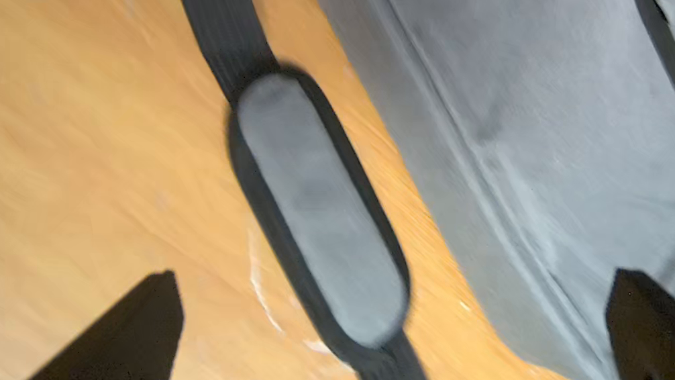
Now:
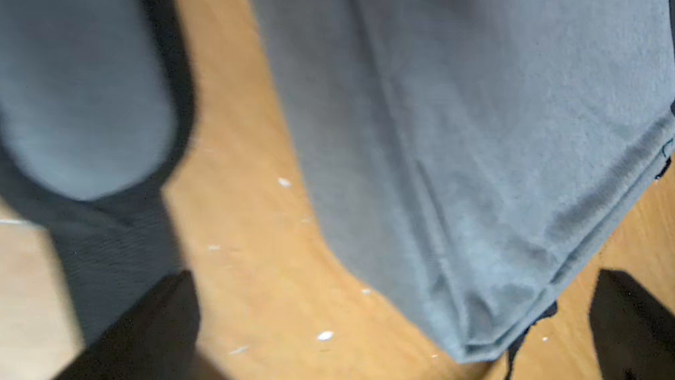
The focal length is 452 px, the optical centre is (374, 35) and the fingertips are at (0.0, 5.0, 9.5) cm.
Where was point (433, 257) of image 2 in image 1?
[577, 330]
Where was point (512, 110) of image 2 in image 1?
[594, 221]
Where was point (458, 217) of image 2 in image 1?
[583, 301]
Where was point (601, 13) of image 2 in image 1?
[632, 136]
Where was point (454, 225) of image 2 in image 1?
[583, 307]
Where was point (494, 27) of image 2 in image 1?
[569, 178]
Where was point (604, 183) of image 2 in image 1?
out of view
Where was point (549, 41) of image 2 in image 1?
[604, 171]
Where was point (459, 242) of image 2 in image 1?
[589, 317]
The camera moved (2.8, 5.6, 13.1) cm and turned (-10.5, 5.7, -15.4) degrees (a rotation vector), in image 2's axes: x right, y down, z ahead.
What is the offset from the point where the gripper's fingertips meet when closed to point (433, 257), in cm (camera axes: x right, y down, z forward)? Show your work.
Match in image 1: (577, 330)
Lens distortion: small, but non-square pixels can throw off triangulation
Estimated depth ≈ 15.2 cm
Right of the camera ≈ 2.0 cm
Down from the camera ≈ 7.0 cm
Offset = (right, down, depth) - fingertips = (2.0, 7.0, 15.2) - (0.0, 5.0, 9.5) = (2.0, 2.0, 5.7) cm
Is that point where the fingertips would close? no
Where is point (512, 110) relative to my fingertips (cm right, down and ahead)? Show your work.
Match in image 1: (594, 221)
Lens distortion: small, but non-square pixels can throw off triangulation
Estimated depth ≈ 16.2 cm
Right of the camera ≈ 4.9 cm
Down from the camera ≈ 2.5 cm
Offset = (right, down, depth) - fingertips = (4.9, 2.5, 16.2) - (0.0, 5.0, 9.5) = (4.9, -2.5, 6.7) cm
Is that point where the fingertips would close? no
